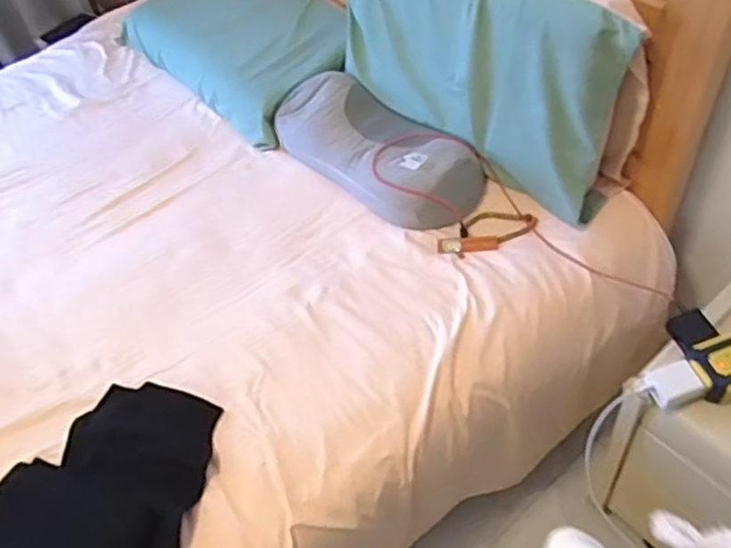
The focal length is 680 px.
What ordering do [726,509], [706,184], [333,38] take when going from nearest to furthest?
[726,509] → [706,184] → [333,38]

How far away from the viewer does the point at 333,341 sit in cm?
114.2

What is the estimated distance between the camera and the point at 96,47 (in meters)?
1.893

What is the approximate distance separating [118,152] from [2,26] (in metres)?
1.195

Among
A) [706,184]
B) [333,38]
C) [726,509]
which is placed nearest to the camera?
[726,509]

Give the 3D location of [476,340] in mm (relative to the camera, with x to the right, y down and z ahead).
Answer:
(181, 109, 1102)

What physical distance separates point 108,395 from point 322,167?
0.602m

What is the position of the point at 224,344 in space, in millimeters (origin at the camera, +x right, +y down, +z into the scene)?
(-240, 120, 1170)

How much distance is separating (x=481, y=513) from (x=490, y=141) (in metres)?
0.740

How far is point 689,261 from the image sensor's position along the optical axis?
134.9 cm

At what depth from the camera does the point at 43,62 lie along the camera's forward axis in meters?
1.890

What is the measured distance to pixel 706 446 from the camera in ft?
3.198

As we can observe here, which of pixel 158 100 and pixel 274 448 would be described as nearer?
pixel 274 448

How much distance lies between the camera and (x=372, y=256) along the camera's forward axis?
4.110 feet

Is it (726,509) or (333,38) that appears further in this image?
(333,38)

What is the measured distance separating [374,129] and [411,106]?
0.092 m

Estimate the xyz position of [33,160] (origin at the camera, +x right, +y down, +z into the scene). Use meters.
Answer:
(-0.752, -0.257, 1.579)

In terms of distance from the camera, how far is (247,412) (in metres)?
1.079

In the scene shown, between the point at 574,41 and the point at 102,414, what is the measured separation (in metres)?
0.946

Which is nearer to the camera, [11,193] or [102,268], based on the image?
[102,268]

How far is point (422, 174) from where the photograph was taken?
1.239m

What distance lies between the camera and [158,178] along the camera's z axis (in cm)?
149.7

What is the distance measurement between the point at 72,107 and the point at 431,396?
1.203m
